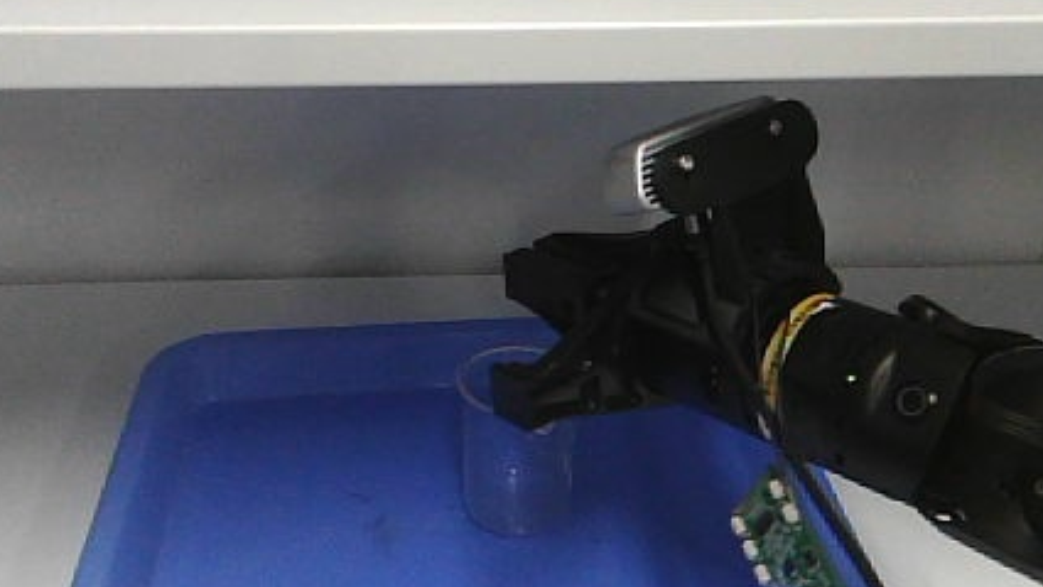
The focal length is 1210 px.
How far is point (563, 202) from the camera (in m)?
0.79
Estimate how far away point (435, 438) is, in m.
0.63
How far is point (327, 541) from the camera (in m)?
0.56
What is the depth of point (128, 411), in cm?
66.2
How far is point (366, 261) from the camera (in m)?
0.80
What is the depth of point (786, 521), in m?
0.37
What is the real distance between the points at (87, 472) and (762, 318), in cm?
37.9
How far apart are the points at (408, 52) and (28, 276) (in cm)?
52.7
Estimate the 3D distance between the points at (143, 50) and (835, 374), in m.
0.23
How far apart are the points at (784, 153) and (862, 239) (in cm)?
41.4
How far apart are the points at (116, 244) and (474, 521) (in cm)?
34.9
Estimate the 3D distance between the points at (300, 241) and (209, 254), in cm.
6.0
